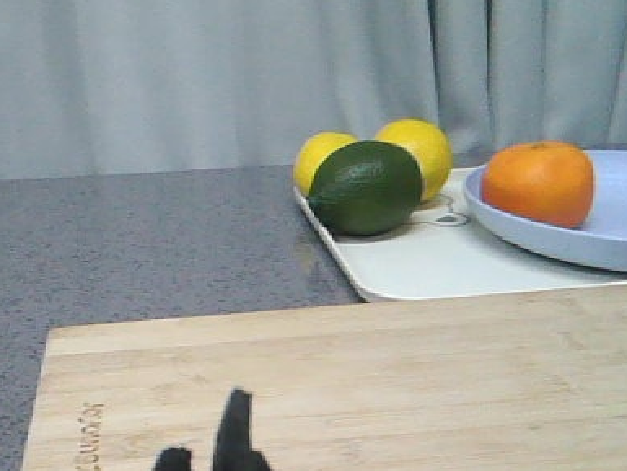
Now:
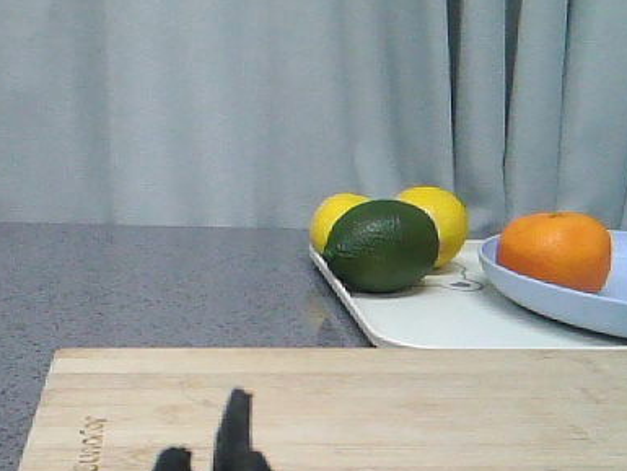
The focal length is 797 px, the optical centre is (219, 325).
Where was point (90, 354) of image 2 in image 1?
[83, 332]
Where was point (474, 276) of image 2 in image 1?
[460, 208]
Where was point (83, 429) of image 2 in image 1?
[82, 416]
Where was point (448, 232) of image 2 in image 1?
[432, 167]
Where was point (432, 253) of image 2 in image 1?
[416, 191]
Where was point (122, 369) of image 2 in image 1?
[116, 346]
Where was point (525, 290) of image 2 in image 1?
[509, 227]
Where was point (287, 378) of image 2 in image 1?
[277, 344]
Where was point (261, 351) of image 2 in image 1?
[251, 315]
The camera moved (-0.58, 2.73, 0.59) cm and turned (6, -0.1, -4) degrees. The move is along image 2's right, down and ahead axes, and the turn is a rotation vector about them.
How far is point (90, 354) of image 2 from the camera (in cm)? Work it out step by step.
Same point in image 1: (83, 332)
Lens distortion: small
With the camera's turn undone = (83, 332) rotated by (-6, 0.1, 4) degrees = (81, 406)
Shift in y = 406 - 354 = 52 px
Pixels from centre = 406 - 325 = 81 px
Depth = (focal length * move down - pixels from centre * move ahead) / shift = (797 * 2.73 - 81 * 0.59) / 52 = (2175.81 - 47.79) / 52 = 2128.02 / 52 = 40.9 cm
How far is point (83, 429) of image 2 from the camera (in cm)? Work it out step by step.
Same point in image 1: (82, 416)
Lens distortion: small
With the camera's turn undone = (82, 416) rotated by (-6, 0.1, 4) degrees = (72, 492)
Shift in y = 492 - 429 = 63 px
Pixels from centre = 492 - 325 = 167 px
Depth = (focal length * move down - pixels from centre * move ahead) / shift = (797 * 2.73 - 167 * 0.59) / 63 = (2175.81 - 98.53) / 63 = 2077.28 / 63 = 33.0 cm
